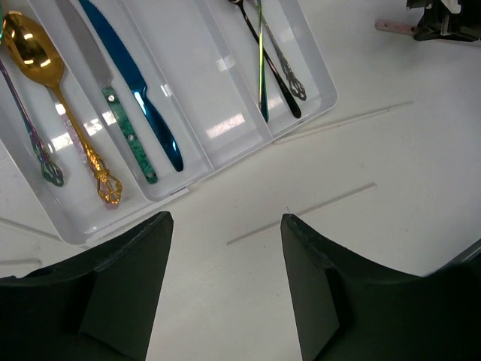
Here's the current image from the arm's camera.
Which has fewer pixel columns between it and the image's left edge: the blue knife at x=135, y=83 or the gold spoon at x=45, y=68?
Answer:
The gold spoon
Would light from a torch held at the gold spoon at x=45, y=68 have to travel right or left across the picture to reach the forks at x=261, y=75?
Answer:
Right
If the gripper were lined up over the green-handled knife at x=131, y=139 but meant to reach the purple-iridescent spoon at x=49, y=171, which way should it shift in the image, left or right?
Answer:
Left
